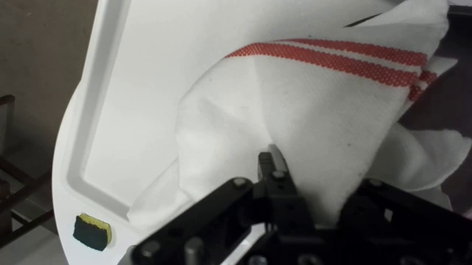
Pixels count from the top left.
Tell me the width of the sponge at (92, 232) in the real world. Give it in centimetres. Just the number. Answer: 7.3
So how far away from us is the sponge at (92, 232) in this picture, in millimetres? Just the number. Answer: 474
